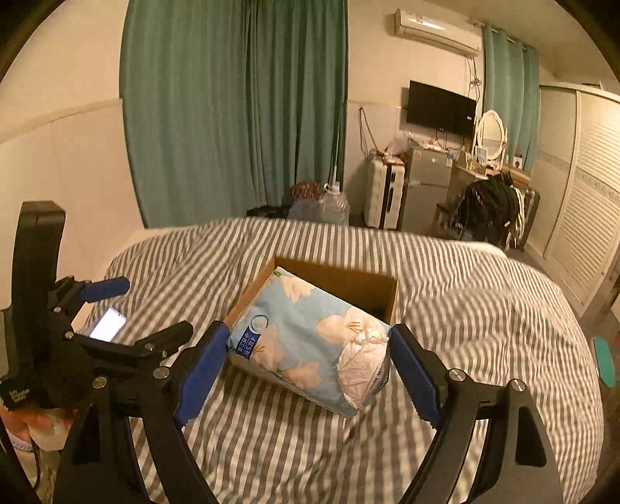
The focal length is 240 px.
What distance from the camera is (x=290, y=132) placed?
2.08 meters

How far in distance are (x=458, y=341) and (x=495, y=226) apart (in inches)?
45.99

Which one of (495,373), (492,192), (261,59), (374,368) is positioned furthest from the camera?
(261,59)

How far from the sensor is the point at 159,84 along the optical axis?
2.376 ft

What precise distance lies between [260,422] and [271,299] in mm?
275

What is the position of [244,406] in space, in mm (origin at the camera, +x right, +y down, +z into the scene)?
(-98, 219, 302)

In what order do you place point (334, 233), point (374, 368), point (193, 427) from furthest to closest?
point (334, 233)
point (193, 427)
point (374, 368)

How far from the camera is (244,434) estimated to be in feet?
0.87

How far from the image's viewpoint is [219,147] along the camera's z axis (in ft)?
4.81

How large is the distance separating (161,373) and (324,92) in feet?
7.92

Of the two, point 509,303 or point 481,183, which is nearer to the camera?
point 509,303

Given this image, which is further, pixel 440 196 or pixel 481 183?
pixel 440 196

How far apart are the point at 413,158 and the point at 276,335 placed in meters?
1.99

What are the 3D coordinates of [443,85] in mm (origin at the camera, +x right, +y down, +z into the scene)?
(1269, -1661, 1554)

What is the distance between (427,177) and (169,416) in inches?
83.62

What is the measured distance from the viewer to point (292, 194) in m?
2.35

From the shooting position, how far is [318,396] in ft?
0.31

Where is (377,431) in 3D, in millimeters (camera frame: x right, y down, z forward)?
(86, 217, 236)

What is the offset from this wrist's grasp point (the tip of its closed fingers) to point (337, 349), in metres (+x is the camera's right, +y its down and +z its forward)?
(0.011, 0.003, -0.028)

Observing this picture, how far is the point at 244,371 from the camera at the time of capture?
35.1 centimetres

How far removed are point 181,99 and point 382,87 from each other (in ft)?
5.62

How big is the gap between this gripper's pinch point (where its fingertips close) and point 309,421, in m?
0.24

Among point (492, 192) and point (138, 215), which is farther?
point (492, 192)

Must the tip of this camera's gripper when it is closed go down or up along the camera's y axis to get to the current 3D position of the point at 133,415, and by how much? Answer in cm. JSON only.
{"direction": "down", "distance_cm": 1.9}

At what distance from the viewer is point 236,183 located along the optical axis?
1897 mm

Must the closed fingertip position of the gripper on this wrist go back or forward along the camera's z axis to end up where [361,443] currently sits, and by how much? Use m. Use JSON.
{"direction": "forward", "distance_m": 0.095}

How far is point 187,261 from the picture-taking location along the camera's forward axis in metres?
0.44
